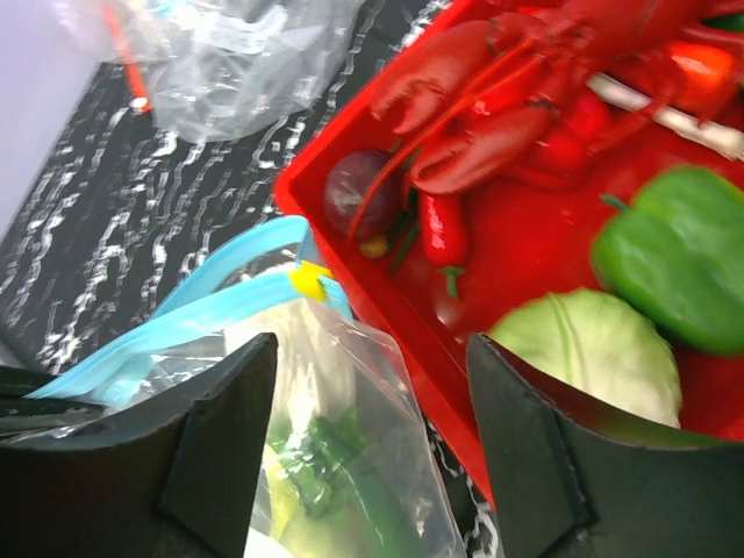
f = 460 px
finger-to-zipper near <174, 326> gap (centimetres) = 6.7
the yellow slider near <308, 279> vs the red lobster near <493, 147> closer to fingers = yellow slider
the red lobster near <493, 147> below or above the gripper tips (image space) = above
